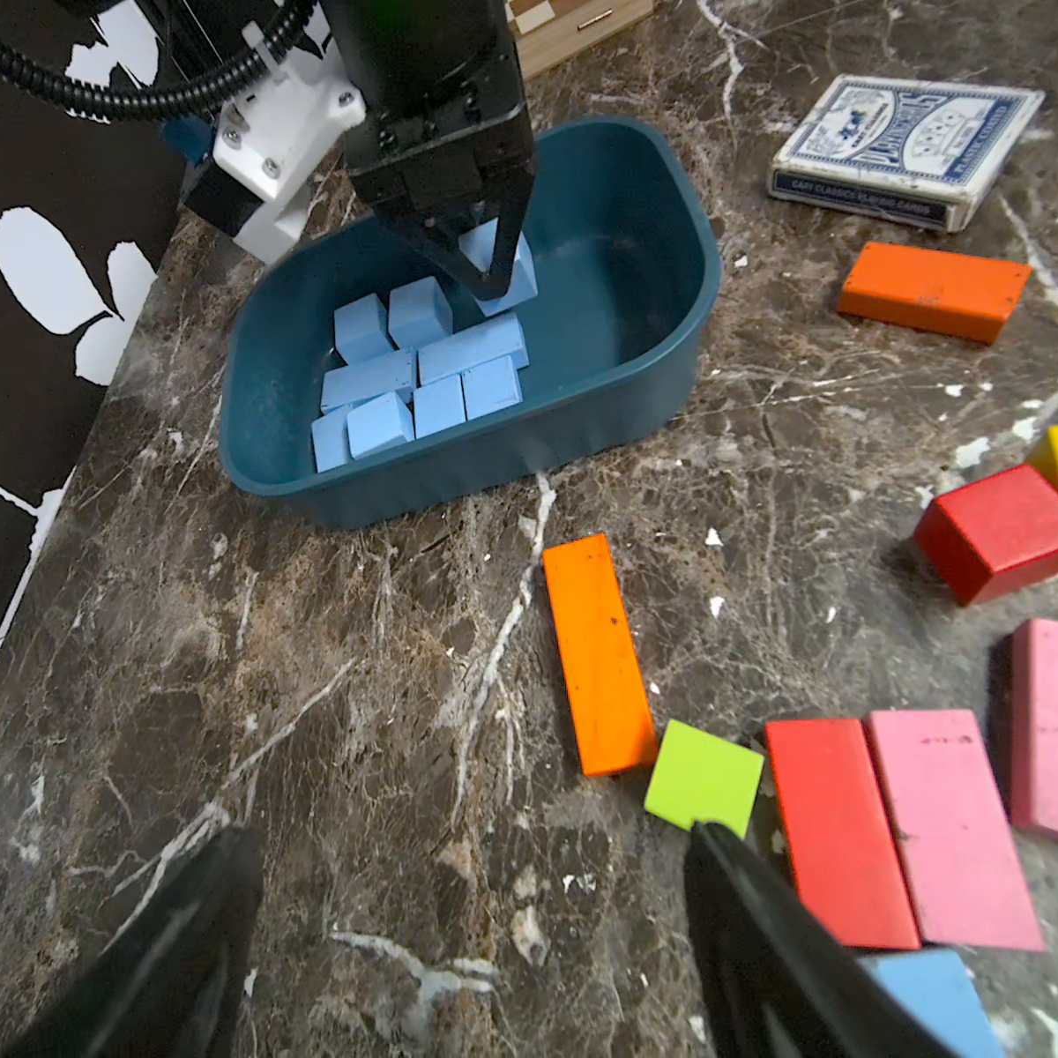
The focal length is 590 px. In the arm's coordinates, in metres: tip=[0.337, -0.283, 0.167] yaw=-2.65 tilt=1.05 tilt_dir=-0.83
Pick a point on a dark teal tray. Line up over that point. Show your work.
Dark teal tray: at (453, 484)
Where the gripper would land: (623, 867)
Error right in the image ≈ -0.056 m
Error up in the image ≈ 0.150 m
Image right, in the arm's axes = (cos(yaw), sin(yaw)) = (cos(-2.65), sin(-2.65)) = (-0.882, -0.472)
Image up, in the arm's axes = (-sin(yaw), cos(yaw)) = (0.472, -0.882)
Move = error right · image right + error up · image up = -0.056 · (-0.882, -0.472) + 0.150 · (0.472, -0.882) = (0.120, -0.106) m
New position = tip + move = (0.337, -0.283) + (0.120, -0.106) = (0.457, -0.389) m
Distance to move = √(0.120² + (-0.106)²) = 0.160 m
Lined up to begin with (within 0.02 m)? 0.160 ≥ 0.02, so no
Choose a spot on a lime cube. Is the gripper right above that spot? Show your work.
Lime cube: at (700, 780)
Where the gripper would land: (623, 867)
Error right in the image ≈ 0.032 m
Error up in the image ≈ 0.022 m
Image right, in the arm's axes = (cos(yaw), sin(yaw)) = (cos(-2.65), sin(-2.65)) = (-0.882, -0.472)
Image up, in the arm's axes = (-sin(yaw), cos(yaw)) = (0.472, -0.882)
Move = error right · image right + error up · image up = 0.032 · (-0.882, -0.472) + 0.022 · (0.472, -0.882) = (-0.018, -0.035) m
New position = tip + move = (0.337, -0.283) + (-0.018, -0.035) = (0.319, -0.318) m
Distance to move = √((-0.018)² + (-0.035)²) = 0.039 m
Lined up (within 0.02 m)? 0.039 ≥ 0.02, so no
